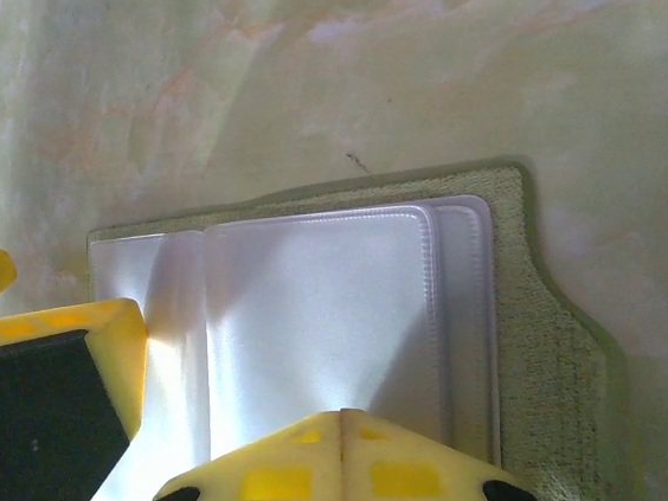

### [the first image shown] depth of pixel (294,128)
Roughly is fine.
Around 11 cm

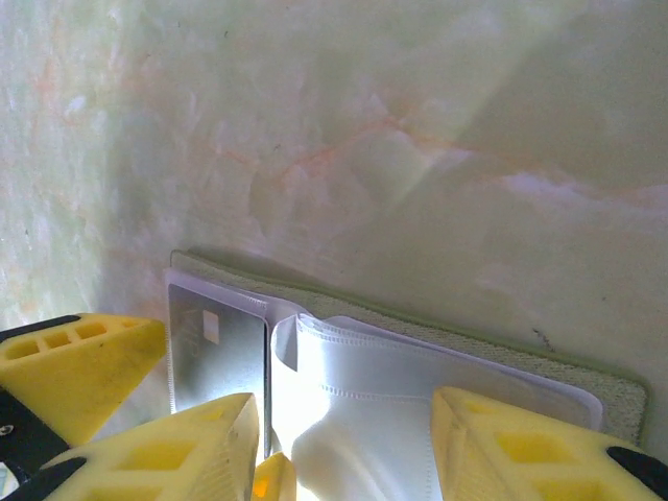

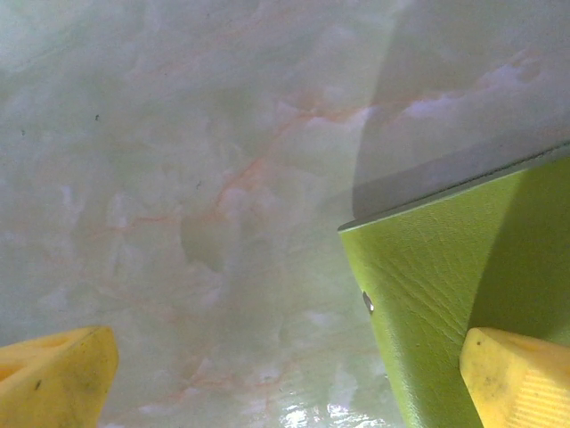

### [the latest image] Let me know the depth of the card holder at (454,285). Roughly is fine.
Around 9 cm

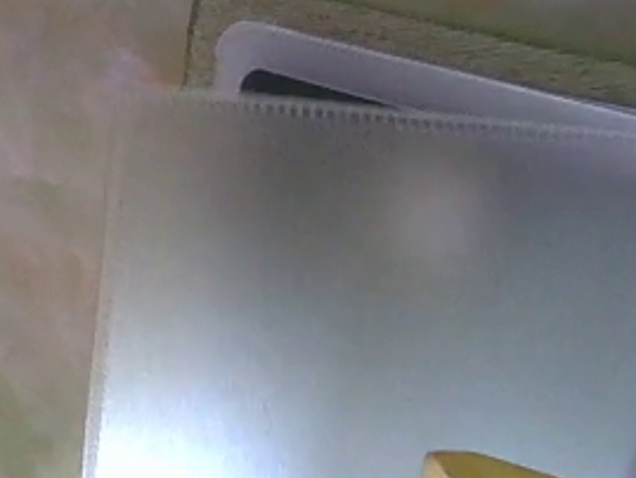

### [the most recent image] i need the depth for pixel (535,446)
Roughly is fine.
Around 11 cm

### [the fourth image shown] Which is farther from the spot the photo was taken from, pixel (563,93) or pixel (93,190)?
Pixel (93,190)

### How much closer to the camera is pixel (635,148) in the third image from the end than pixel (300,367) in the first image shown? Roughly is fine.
4 cm

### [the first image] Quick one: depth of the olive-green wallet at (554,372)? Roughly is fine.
Around 8 cm

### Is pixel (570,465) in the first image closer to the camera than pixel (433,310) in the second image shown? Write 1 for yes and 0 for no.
1

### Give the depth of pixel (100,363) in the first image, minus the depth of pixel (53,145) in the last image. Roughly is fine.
-6 cm

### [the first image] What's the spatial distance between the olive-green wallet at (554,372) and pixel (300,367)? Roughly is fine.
Around 6 cm

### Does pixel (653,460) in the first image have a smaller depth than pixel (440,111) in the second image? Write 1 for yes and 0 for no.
1

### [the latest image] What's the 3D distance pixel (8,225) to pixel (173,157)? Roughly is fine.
Around 6 cm

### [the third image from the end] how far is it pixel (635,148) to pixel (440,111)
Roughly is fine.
Around 4 cm

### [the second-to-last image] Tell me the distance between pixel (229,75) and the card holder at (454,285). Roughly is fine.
Around 9 cm

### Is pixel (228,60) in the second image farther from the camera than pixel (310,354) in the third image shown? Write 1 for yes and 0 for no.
1

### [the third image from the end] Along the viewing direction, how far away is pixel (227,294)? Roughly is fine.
Around 14 cm

